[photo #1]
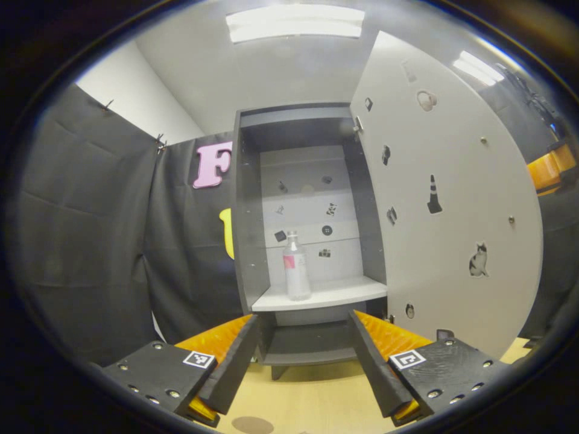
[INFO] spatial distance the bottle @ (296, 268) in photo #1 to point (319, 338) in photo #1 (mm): 316
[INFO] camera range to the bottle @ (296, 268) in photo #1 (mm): 485
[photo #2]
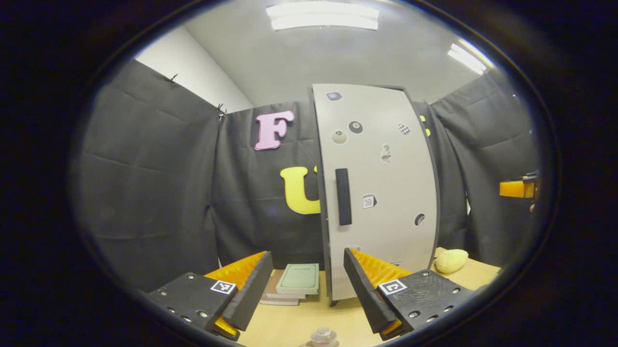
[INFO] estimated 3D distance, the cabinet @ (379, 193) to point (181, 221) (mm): 1002
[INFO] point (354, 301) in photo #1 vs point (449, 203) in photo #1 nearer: point (449, 203) in photo #1
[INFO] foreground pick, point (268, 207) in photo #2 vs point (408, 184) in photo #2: point (408, 184) in photo #2
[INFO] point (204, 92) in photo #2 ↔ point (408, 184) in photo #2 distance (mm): 2031
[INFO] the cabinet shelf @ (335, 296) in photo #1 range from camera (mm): 459
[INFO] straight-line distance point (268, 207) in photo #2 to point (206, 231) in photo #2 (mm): 492
